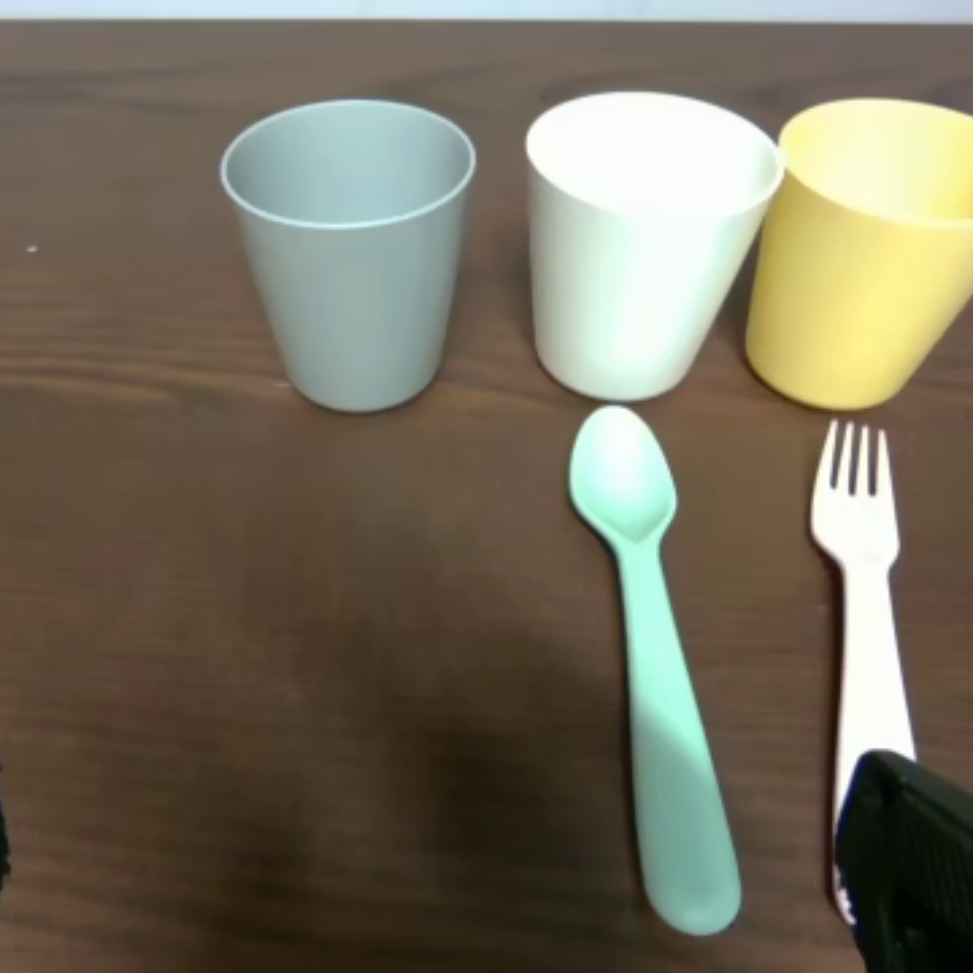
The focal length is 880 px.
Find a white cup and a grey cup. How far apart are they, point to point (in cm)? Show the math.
White cup: at (652, 163), depth ≈ 30.4 cm
Grey cup: at (344, 171), depth ≈ 30.1 cm
Gap in the image plane ≈ 10.7 cm
Depth gap = 30.4 - 30.1 = 0.3 cm
Distance = √(gap in the image plane² + depth gap²) = √(10.7² + 0.3²) = 10.7 cm
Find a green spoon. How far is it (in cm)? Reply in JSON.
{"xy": [622, 477], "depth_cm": 28.1}
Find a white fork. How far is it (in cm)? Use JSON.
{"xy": [855, 536], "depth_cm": 26.9}
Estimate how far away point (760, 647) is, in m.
0.249
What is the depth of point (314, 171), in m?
0.298
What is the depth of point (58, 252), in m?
0.383
